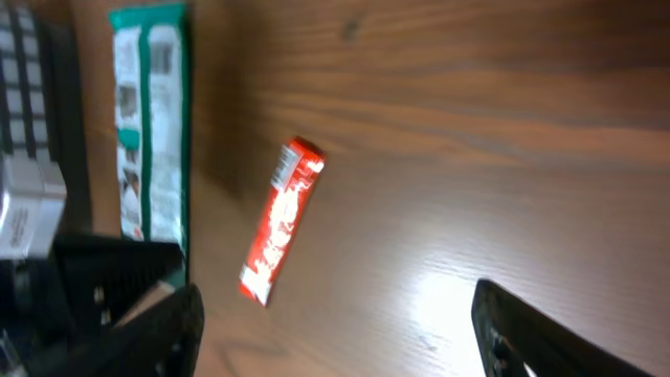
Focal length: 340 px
**If the image is given a quarter turn counterclockwise, would the barcode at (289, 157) end up below or above the mint wipes pack?**
above

**Is it true that the mint wipes pack is anywhere but the left half of the image?**
no

